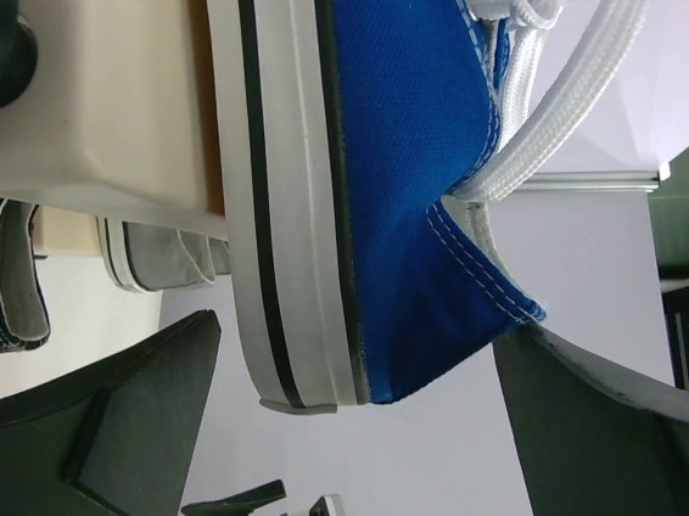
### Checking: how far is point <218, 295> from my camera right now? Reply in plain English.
Somewhere near 96.5 cm.

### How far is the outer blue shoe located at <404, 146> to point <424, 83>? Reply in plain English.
Best guess: 1.4 cm.

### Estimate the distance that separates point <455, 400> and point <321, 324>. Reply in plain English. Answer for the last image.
Roughly 83.2 cm in a straight line.

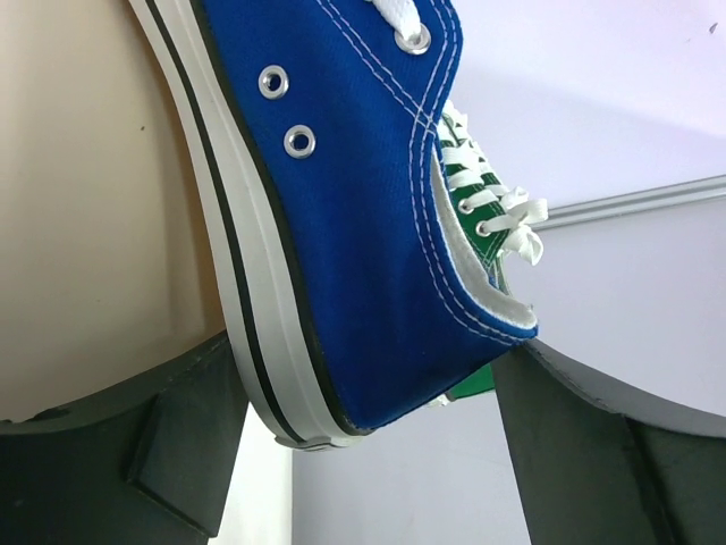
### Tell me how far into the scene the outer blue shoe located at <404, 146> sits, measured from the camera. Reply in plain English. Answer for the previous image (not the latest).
Roughly 9.8 cm.

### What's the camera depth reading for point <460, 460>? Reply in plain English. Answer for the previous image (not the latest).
84.3 cm.

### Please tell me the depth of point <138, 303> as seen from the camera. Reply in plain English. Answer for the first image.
83.2 cm or so.

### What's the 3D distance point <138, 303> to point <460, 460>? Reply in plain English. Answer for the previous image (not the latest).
About 63.4 cm apart.

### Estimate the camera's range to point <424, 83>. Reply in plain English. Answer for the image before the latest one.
9.8 cm.

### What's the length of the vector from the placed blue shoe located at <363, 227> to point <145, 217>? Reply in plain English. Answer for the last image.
I'd say 6.8 cm.

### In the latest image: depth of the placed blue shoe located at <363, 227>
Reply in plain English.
Around 10.6 cm.

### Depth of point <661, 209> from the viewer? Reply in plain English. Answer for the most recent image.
Looks like 76.0 cm.

